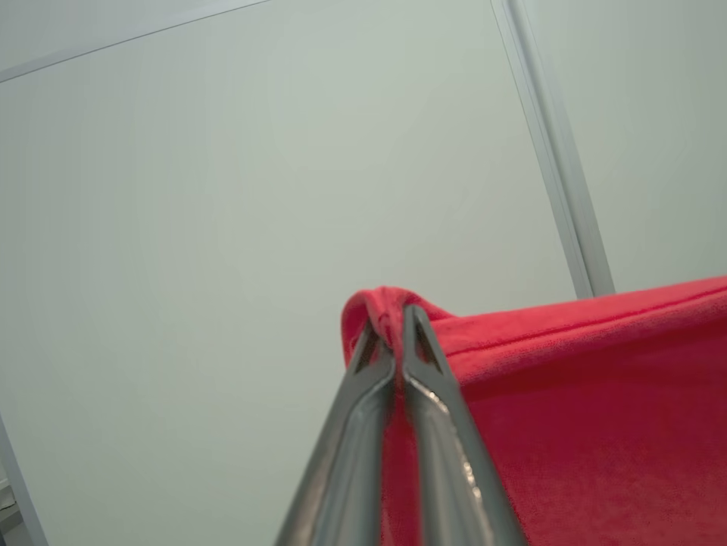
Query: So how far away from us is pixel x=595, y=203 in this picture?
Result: Around 602 mm.
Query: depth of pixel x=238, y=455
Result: 590 mm.
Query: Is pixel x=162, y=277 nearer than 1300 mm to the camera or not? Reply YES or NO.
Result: YES.
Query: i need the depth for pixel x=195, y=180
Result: The camera is 606 mm from pixel x=195, y=180.
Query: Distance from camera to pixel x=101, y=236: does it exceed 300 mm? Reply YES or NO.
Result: YES.
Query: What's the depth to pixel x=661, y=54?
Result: Around 607 mm.
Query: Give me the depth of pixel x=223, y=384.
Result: Depth: 595 mm.
